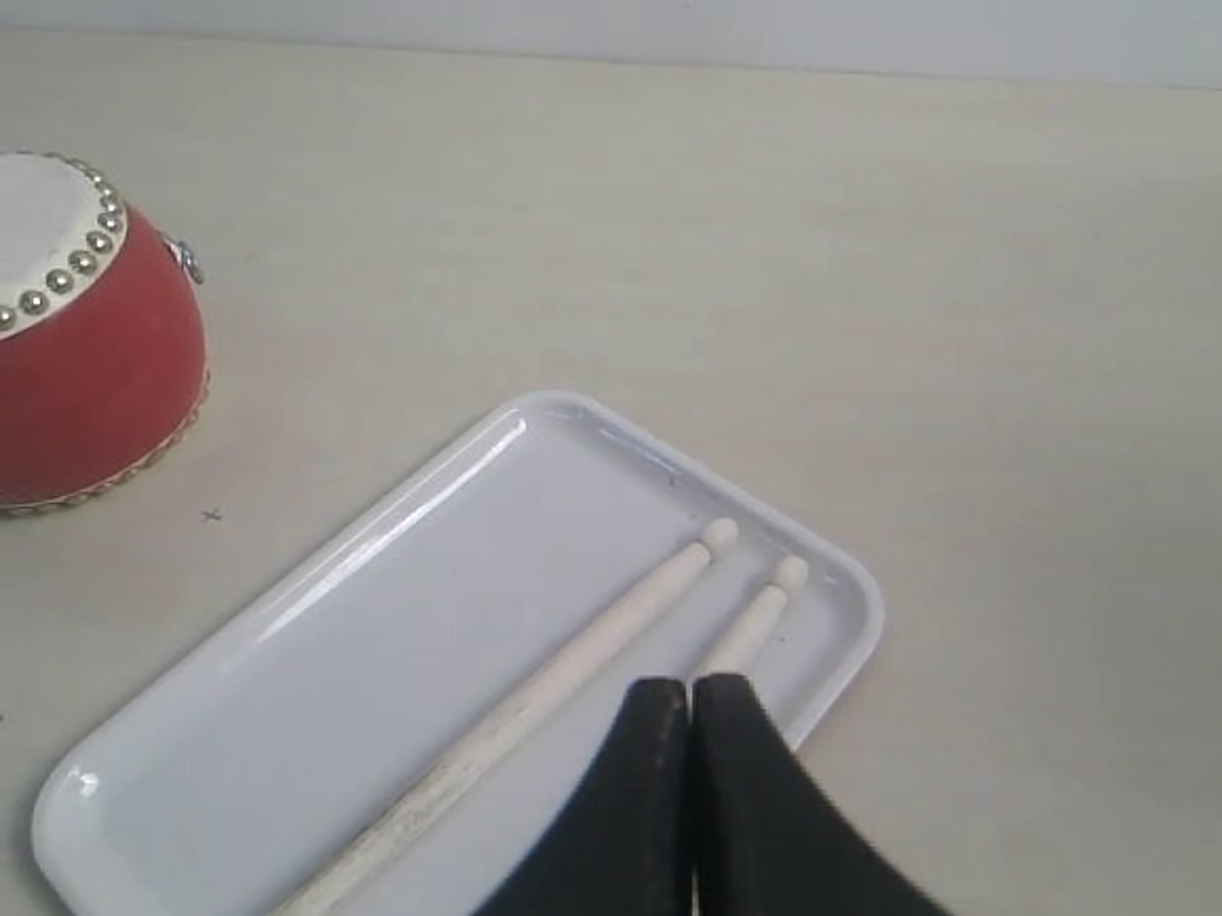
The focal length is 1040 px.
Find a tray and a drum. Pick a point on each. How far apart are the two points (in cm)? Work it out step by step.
Tray: at (260, 750), depth: about 36.8 cm
Drum: at (100, 321), depth: about 39.8 cm
Difference in the image plane: about 17.1 cm
Depth difference = 39.8 - 36.8 = 3.0 cm
Distance = sqrt(difference in the image plane^2 + depth difference^2) = sqrt(17.1^2 + 3.0^2) = 17.4 cm
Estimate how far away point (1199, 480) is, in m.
0.418
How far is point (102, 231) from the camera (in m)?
0.404
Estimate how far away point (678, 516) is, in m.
0.421
